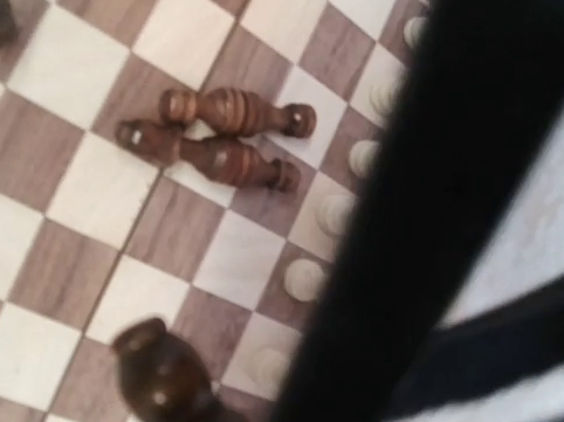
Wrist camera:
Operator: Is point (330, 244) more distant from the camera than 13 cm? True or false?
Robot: true
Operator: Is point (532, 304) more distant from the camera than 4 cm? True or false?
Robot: true
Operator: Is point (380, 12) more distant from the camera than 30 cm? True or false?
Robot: false
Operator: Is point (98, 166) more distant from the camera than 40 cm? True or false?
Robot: false
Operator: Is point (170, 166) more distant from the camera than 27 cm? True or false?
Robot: false
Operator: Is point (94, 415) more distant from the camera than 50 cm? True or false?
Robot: false
